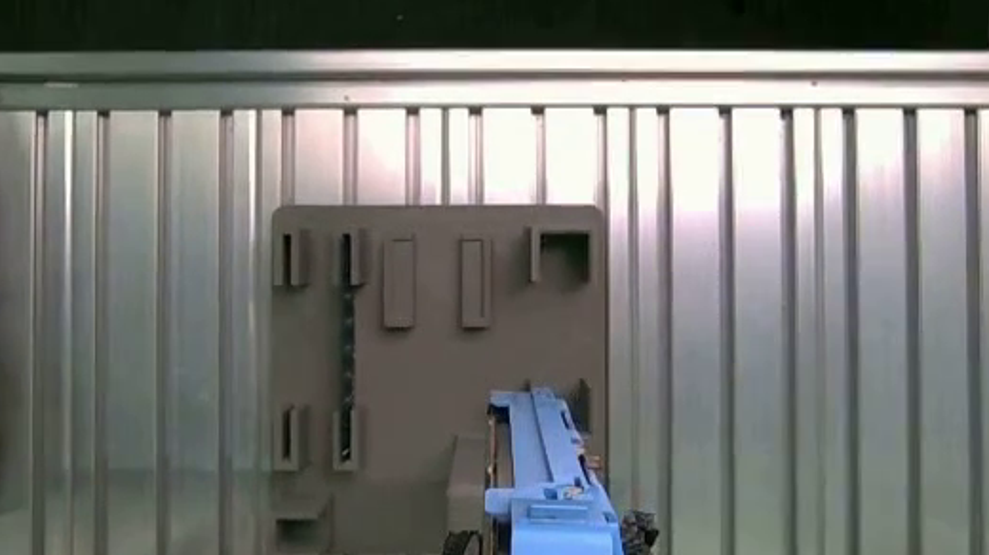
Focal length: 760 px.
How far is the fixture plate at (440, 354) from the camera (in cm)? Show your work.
True span ~ 21.4 cm
Opposite edges: (436, 208), (436, 552)
Span in the image = 552 - 208 = 344 px
Distance from the camera = focal length * true span / span in the image = 760 * 21.4 / 344 = 47.3 cm
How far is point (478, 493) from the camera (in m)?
0.329
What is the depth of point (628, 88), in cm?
47.7
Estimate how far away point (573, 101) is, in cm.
47.6
